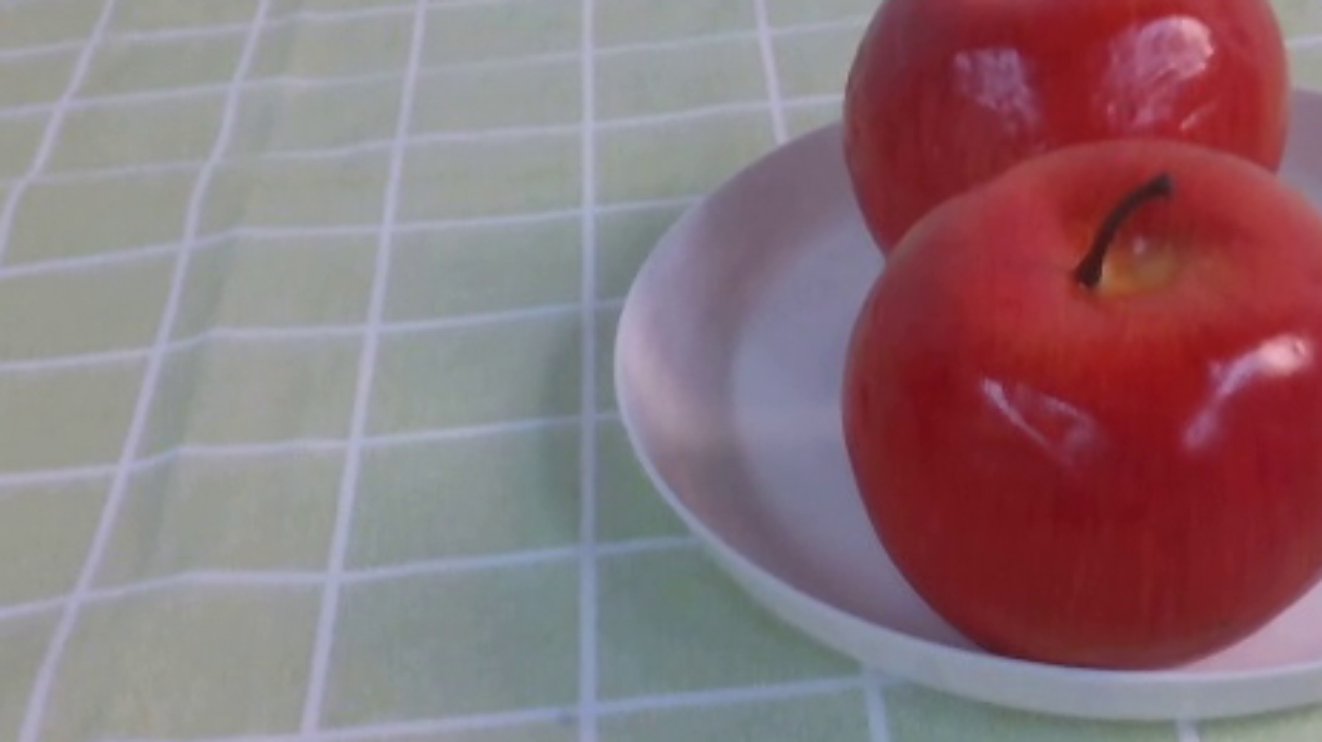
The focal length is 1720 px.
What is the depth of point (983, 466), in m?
0.242
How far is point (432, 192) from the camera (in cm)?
41.6
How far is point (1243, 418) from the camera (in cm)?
23.1
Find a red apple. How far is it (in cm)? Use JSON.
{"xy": [1117, 383], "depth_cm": 23.2}
